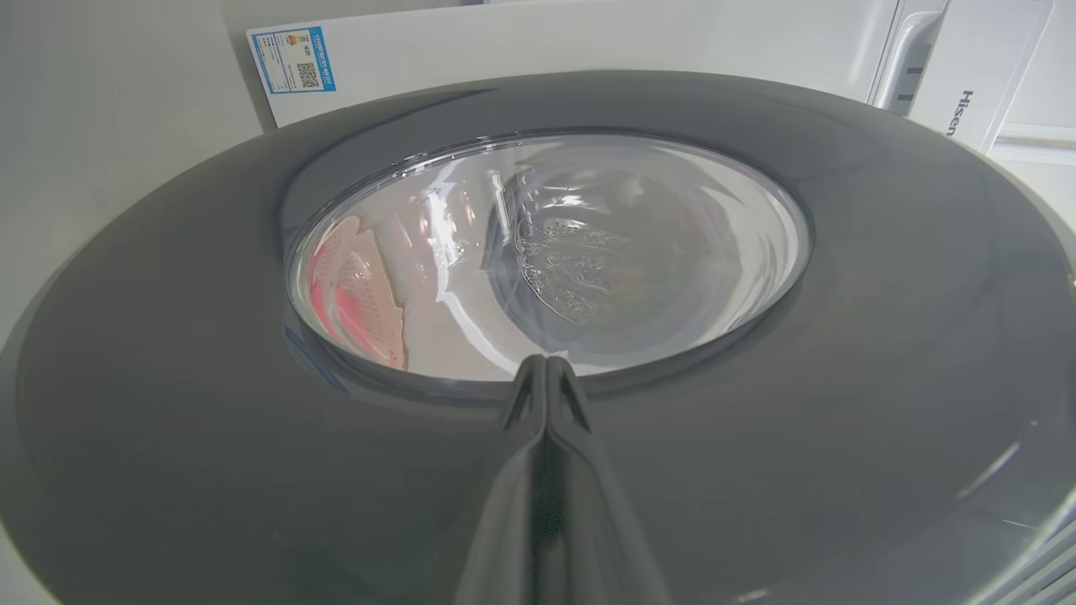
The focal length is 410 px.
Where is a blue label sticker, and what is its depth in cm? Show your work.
Pixel: (293, 58)
Endpoints: (289, 30), (294, 92)
Size in the image = sqrt((294 - 289)^2 + (92 - 30)^2) = 62 px
Physical size: about 6.7 cm
Depth = focal length * physical size / size in the image = 410 * 6.7 / 62 = 44.3 cm
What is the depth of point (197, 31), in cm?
44.3
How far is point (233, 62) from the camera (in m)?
0.487
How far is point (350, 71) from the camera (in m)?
0.467
